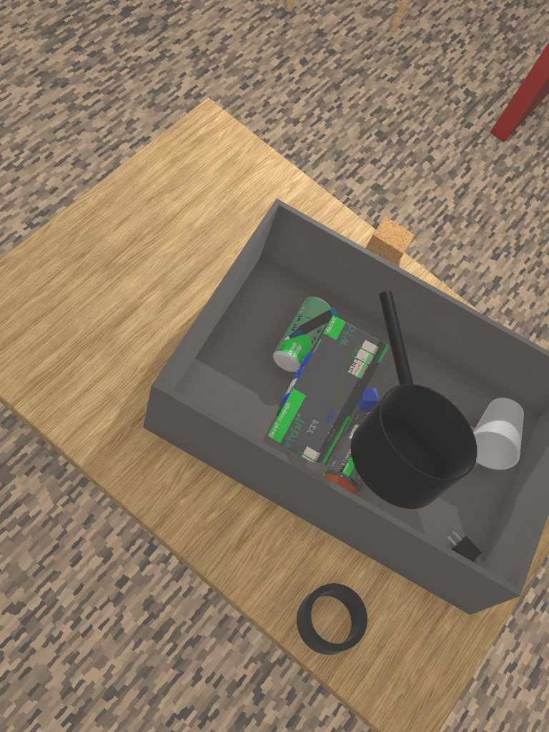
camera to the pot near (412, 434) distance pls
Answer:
About 1.36 meters from the camera.
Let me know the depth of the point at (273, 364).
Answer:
Roughly 1.44 meters.
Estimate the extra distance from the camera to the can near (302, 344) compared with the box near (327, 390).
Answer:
My estimate is 0.20 meters.
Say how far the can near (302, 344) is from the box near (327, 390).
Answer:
Roughly 0.21 meters in a straight line.
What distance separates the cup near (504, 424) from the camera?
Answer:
The camera is 1.37 meters from the cup near (504, 424).
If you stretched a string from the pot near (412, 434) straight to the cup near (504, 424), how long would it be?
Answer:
0.15 meters
